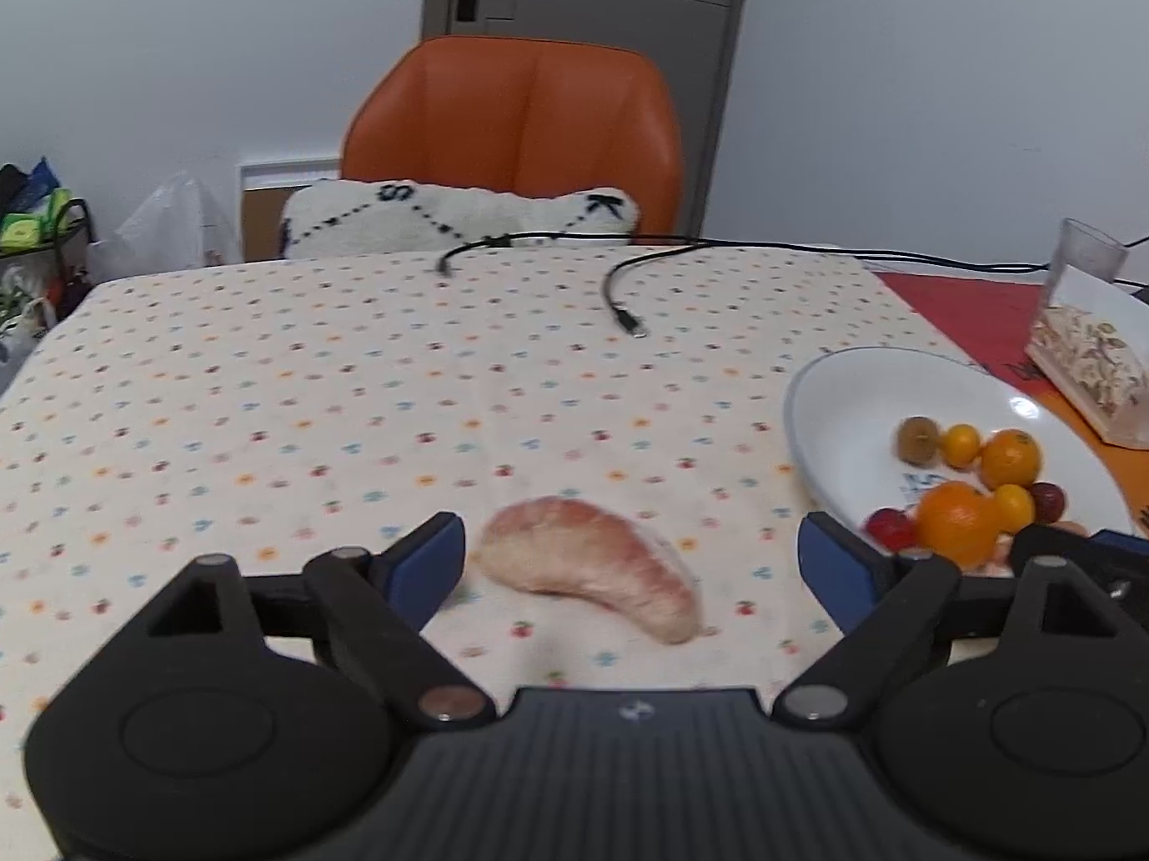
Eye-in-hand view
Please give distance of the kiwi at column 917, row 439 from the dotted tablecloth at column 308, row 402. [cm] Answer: Around 33 cm
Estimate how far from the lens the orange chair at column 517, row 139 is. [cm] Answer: Around 84 cm
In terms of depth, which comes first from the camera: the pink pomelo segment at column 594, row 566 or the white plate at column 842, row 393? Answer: The pink pomelo segment
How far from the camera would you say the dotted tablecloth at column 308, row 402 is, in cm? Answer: Around 30 cm
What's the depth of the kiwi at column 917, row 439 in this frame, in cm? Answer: Around 31 cm
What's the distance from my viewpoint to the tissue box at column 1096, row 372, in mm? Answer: Around 398 mm
